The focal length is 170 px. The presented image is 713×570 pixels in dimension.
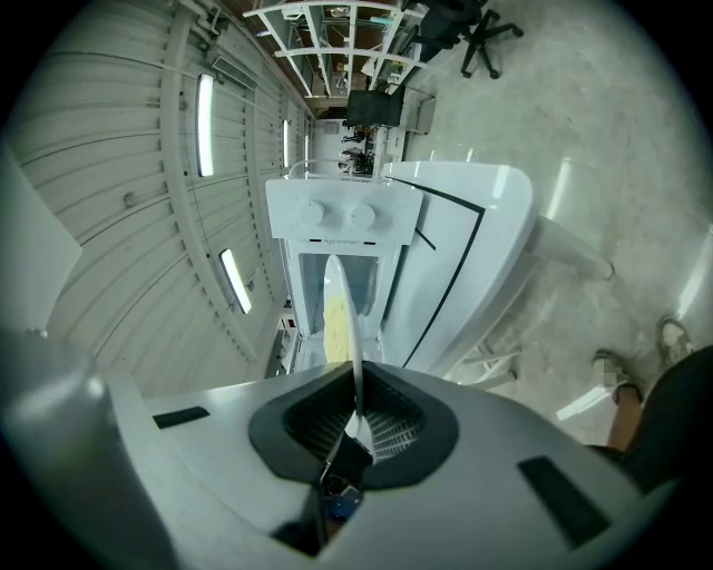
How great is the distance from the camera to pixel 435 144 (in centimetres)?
146.1

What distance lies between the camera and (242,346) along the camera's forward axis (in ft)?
9.230

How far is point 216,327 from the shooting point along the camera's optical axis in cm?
215.9

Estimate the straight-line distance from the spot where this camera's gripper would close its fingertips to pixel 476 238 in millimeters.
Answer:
173

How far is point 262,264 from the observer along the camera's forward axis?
12.129 ft

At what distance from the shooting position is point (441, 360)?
0.685ft

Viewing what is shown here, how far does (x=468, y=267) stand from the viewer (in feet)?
0.547

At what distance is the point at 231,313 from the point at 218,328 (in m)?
0.351

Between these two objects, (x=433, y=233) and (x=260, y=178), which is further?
(x=260, y=178)

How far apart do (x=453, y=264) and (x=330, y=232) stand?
184mm

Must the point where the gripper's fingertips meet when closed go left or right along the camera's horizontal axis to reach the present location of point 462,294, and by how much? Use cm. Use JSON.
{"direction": "right", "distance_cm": 12.9}

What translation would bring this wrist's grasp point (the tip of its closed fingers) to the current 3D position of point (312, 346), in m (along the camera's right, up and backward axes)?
(-0.121, -0.132, -0.353)

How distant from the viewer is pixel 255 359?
3127 millimetres

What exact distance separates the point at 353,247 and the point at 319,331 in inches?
11.81

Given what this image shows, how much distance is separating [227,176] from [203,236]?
109.3 centimetres

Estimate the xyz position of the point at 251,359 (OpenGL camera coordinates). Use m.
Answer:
(-2.269, -1.647, -3.097)

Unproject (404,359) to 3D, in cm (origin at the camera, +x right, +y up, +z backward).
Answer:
(9.9, -15.7, -32.1)

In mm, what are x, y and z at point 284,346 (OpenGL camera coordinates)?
(-1707, -1522, -3670)

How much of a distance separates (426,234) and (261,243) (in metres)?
4.007

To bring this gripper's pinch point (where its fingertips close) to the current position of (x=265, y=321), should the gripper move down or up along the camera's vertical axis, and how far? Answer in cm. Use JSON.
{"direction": "down", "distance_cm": 91.2}

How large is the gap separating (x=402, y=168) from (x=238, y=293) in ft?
9.088

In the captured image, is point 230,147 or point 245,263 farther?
point 245,263

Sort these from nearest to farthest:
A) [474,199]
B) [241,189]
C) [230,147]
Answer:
[474,199] < [230,147] < [241,189]

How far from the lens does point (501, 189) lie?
114mm

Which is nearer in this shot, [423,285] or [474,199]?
[474,199]

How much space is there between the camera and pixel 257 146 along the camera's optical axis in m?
2.456

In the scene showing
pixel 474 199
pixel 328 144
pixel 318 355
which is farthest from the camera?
pixel 328 144
